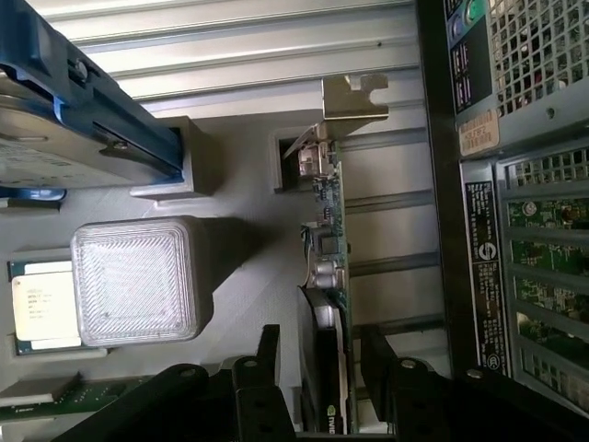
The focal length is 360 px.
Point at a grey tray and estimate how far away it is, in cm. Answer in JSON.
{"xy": [248, 267], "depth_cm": 21.9}
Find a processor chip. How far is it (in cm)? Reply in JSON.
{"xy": [38, 308], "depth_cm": 20.2}
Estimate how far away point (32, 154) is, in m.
0.126
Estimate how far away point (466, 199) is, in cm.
20.8
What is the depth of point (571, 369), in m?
0.164
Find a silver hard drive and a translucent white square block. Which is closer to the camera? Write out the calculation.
Silver hard drive: pixel (46, 152), depth: about 12.4 cm
Translucent white square block: pixel (134, 281), depth: about 8.0 cm
Comparison: 8.0 < 12.4
Closer: translucent white square block
